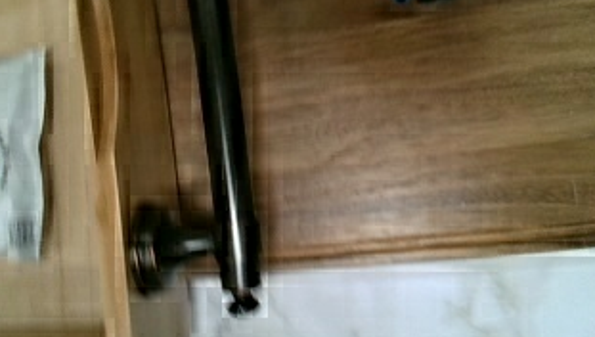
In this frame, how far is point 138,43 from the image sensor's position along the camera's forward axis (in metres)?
0.336

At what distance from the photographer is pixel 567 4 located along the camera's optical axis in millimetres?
347

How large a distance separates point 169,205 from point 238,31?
0.117 m

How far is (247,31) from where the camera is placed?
1.215ft

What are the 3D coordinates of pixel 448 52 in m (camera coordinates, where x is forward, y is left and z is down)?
(0.356, -0.092, -0.070)

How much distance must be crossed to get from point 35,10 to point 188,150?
13.1 cm

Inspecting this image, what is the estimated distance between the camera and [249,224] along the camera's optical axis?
0.303 metres

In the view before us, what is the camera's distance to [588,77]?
1.135ft

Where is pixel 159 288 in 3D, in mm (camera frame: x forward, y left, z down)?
(301, 69, 60)

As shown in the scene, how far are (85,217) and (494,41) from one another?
10.73 inches

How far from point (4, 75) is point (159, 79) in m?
0.091

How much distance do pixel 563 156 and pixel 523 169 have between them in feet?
0.079

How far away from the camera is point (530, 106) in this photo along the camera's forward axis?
1.148ft

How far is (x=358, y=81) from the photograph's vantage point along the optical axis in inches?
14.26

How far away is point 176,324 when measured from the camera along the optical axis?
13.81 inches

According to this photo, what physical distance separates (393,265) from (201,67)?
0.170 meters

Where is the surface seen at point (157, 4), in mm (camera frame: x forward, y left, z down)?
(377, 90, -105)

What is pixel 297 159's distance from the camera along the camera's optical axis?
36.7 centimetres
